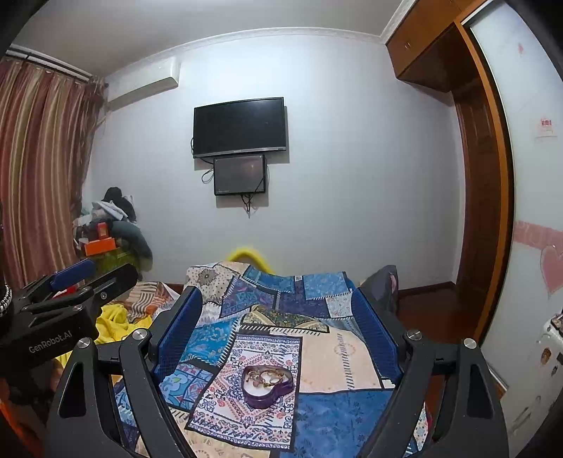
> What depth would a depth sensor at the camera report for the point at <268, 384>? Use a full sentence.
The range from the camera to the point at <268, 384> is 0.3 metres.
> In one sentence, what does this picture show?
A robot gripper's two dark fingers frame a bedroom with a patchwork-covered bed holding a small round container, with screens and an air conditioner on the white wall behind it.
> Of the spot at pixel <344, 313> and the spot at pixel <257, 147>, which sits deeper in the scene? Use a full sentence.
Of the spot at pixel <344, 313> and the spot at pixel <257, 147>, the one with the larger depth is the spot at pixel <257, 147>.
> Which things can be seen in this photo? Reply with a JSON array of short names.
["bed", "blue patchwork bedspread", "round purple container", "two wall-mounted screens", "air conditioner", "striped curtain", "pile of clothes", "orange box", "yellow cloth", "wooden door", "wooden cabinet", "black gripper fingers"]
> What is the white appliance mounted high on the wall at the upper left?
An air conditioner
